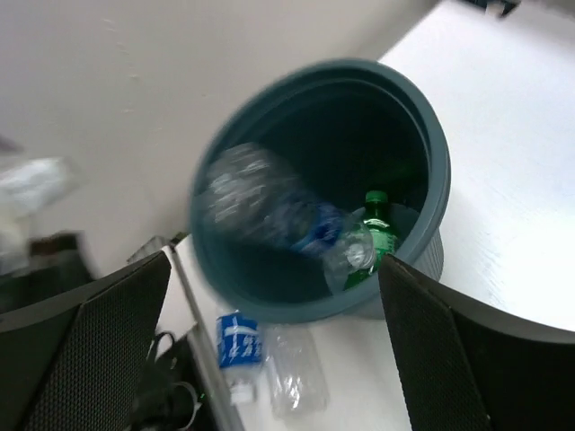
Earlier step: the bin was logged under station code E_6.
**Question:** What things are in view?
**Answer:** bin, plastic bottles, gripper jaws, white surface, cables

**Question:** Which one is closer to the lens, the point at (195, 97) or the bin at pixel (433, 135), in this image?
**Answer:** The bin at pixel (433, 135) sits closer.

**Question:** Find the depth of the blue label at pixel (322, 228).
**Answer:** I'd estimate 38 centimeters.

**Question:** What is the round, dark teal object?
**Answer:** an open bin

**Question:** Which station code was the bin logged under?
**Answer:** E_6

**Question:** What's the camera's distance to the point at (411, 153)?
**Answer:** 34 centimeters.

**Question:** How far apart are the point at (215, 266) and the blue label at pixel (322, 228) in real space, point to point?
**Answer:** approx 13 centimeters

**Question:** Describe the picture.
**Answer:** A gripper's dark jaws frame a round teal bin holding a green bottle and clear plastic bottles, with more bottles lying on the white surface outside it.

